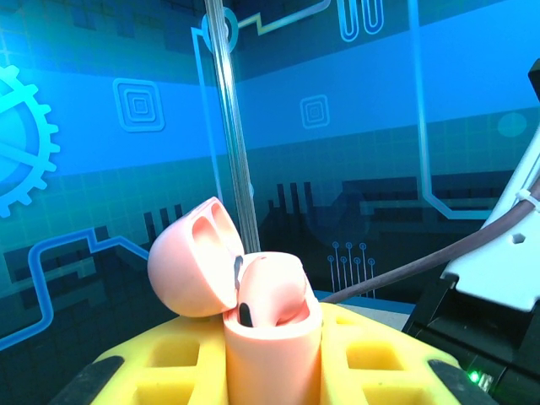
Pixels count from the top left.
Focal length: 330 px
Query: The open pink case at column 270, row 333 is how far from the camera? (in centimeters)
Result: The open pink case at column 270, row 333 sits about 6 cm away.
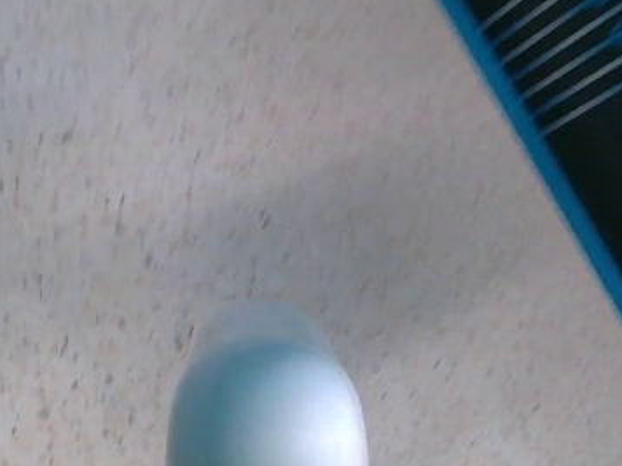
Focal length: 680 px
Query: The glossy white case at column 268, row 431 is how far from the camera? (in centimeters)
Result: The glossy white case at column 268, row 431 sits about 7 cm away.
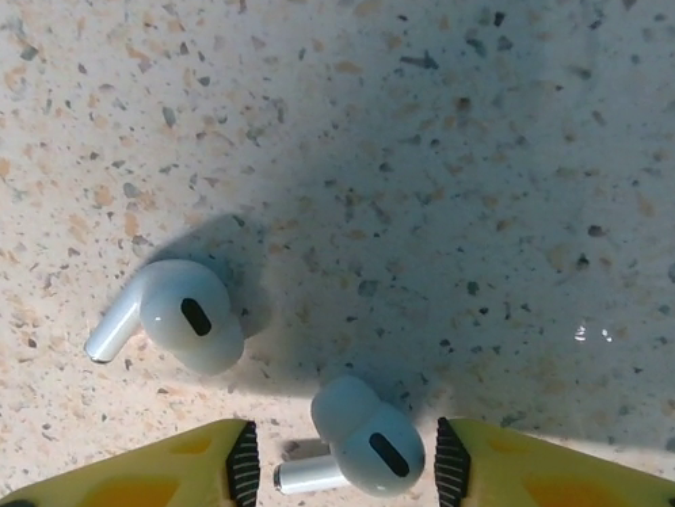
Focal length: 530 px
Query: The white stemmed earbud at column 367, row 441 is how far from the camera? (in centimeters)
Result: The white stemmed earbud at column 367, row 441 sits about 9 cm away.
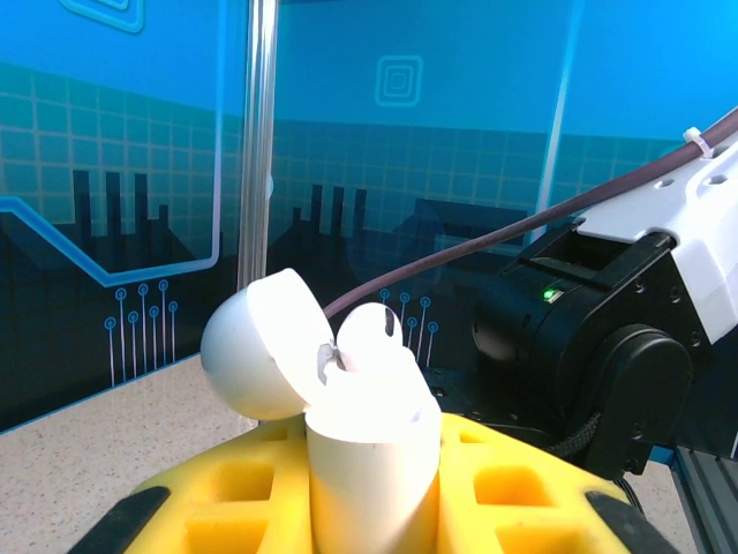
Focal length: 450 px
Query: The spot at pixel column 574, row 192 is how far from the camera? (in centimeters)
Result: The spot at pixel column 574, row 192 sits about 63 cm away.
